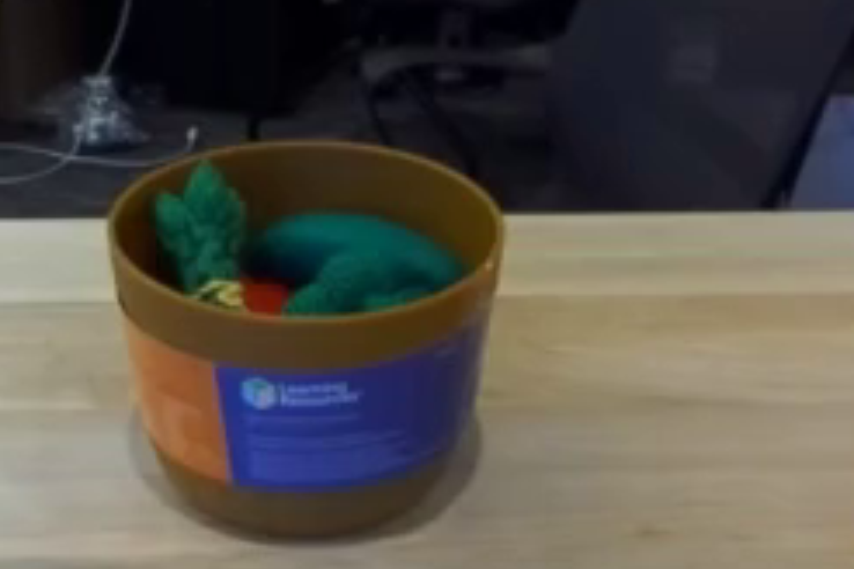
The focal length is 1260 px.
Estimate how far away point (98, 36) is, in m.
3.087
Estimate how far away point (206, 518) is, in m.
0.463
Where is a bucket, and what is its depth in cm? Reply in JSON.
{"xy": [307, 407], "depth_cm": 40.6}
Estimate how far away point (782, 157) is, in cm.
118.7
